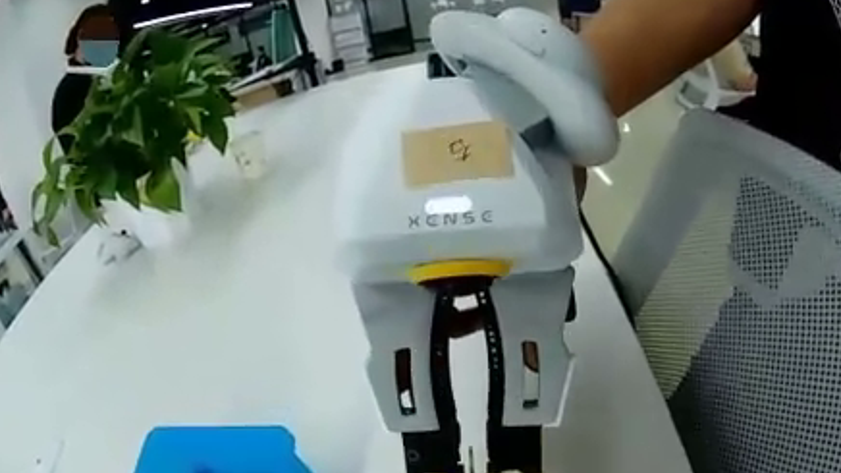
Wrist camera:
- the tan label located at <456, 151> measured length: 0.024 m
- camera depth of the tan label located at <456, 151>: 0.088 m
